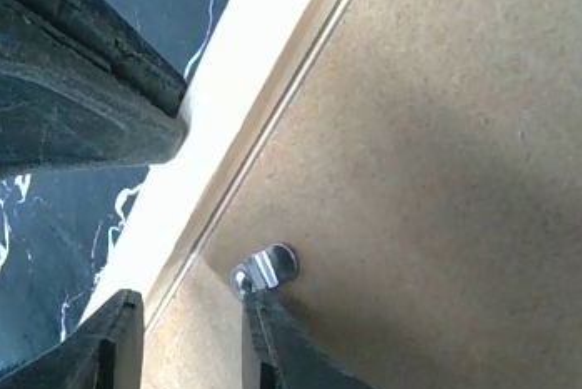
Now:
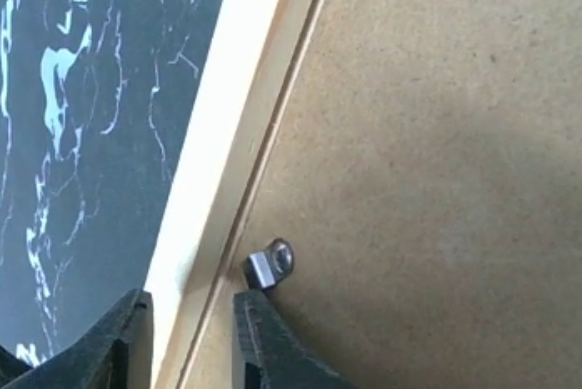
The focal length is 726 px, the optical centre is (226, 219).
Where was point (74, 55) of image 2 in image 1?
out of view
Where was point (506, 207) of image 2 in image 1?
moved
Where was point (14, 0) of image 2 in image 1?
out of view
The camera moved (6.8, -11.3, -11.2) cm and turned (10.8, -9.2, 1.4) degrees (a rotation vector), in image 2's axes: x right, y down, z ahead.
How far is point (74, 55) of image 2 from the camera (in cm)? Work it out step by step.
In image 1: out of view, so can't triangulate
Estimated depth: about 23.8 cm
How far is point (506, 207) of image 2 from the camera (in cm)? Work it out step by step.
In image 1: it moved, so can't triangulate
Estimated depth: about 9.8 cm
